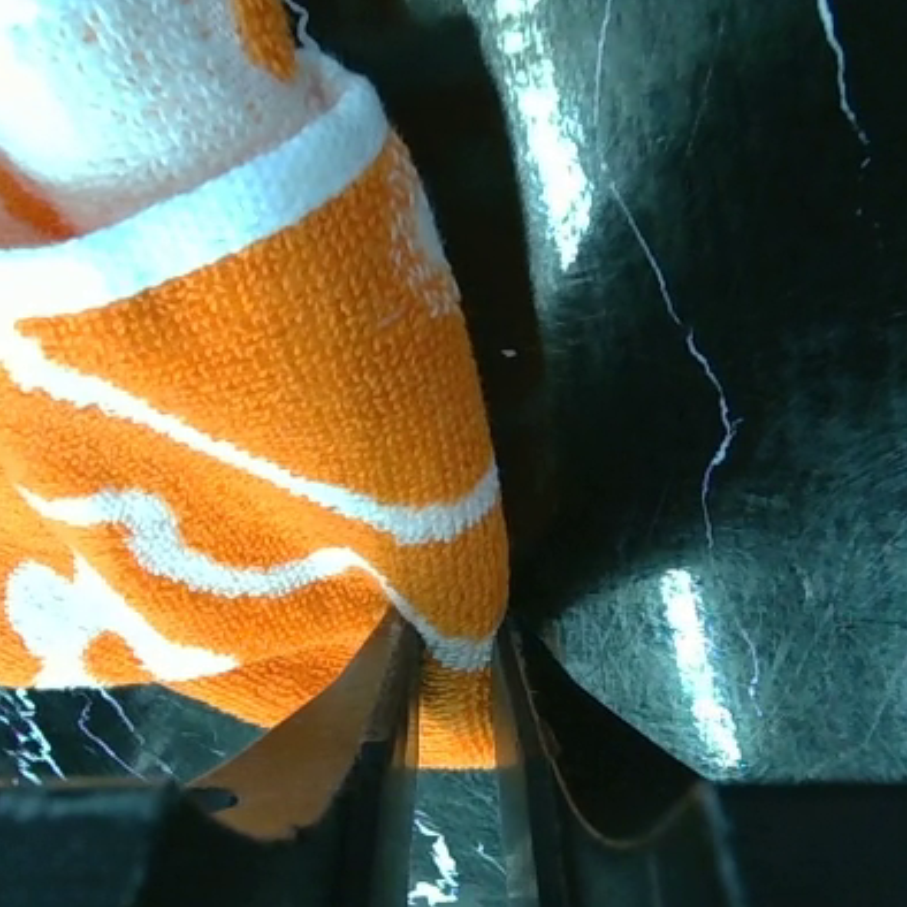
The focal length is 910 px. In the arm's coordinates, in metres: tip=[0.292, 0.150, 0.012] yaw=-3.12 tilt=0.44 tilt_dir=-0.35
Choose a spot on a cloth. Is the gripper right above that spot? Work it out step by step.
Cloth: at (100, 397)
Where the gripper would land: (467, 606)
Error right in the image ≈ -0.030 m
Error up in the image ≈ 0.056 m
Image right, in the arm's axes = (cos(yaw), sin(yaw)) = (cos(-3.12), sin(-3.12)) = (-1.000, -0.022)
Image up, in the arm's axes = (-sin(yaw), cos(yaw)) = (0.022, -1.000)
Move = error right * image right + error up * image up = -0.030 * (-1.000, -0.022) + 0.056 * (0.022, -1.000) = (0.031, -0.055) m
Target = tip + move = (0.292, 0.150) + (0.031, -0.055) = (0.323, 0.095) m
Distance to move = sqrt(0.031^2 + (-0.055)^2) = 0.063 m
Lined up (within 0.02 m)? 0.063 >= 0.02, so no
